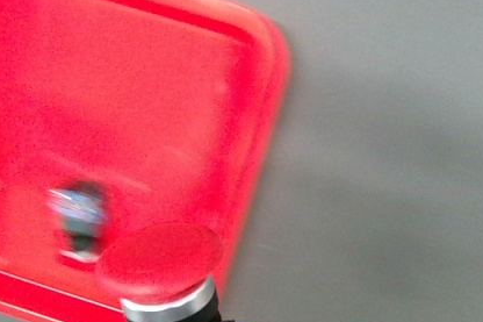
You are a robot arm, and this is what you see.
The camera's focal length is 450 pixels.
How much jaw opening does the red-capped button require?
1.5 inches
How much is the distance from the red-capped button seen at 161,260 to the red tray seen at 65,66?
10.8 inches
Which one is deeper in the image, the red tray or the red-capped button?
the red tray
